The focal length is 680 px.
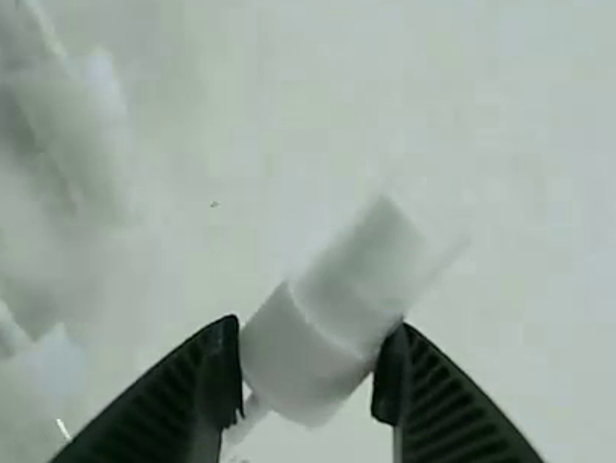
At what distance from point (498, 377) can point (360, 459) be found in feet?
0.199

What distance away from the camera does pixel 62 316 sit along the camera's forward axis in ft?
0.620

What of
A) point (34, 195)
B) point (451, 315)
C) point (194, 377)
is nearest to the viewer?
point (194, 377)

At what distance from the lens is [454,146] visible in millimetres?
234

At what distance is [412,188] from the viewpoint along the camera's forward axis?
0.229 m

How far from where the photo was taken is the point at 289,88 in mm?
211

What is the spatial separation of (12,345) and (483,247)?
15.5 centimetres

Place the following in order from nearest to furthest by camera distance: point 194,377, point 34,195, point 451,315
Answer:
point 194,377 < point 34,195 < point 451,315

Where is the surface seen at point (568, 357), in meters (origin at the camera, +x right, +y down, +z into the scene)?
(0.100, 0.049, 0.260)

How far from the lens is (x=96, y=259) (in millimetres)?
192

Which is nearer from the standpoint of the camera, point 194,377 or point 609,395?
point 194,377

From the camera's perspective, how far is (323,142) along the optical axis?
0.216 metres

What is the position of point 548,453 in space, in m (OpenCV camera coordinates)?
(0.093, 0.086, 0.261)

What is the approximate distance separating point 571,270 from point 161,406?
19.5 centimetres

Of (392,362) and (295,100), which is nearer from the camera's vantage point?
(392,362)

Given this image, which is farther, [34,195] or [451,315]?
[451,315]

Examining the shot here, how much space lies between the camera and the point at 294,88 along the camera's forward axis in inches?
8.32

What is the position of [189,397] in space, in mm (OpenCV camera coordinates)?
(-19, 26, 108)

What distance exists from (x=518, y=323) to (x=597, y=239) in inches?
1.83

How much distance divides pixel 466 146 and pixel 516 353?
0.260 ft

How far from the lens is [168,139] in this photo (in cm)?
19.7

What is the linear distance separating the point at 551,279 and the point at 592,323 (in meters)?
0.028

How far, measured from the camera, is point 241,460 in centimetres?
21.2
